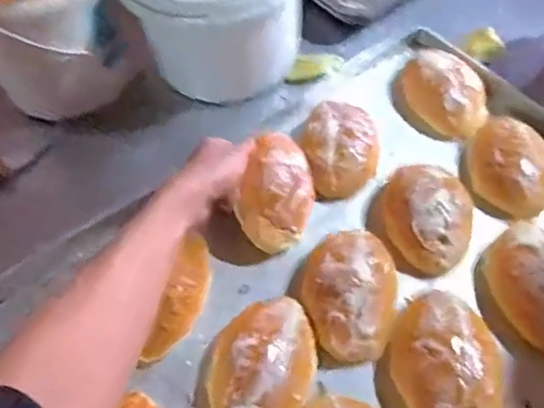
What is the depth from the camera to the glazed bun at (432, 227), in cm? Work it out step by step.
Edge pixels: (427, 165), (427, 277)
True size across the view ≈ 12.1 cm
Size in the image = 277 − 165 = 112 px
Focal length ≈ 580 px
Depth = focal length × true size / size in the image = 580 × 12.1 / 112 = 62.7 cm
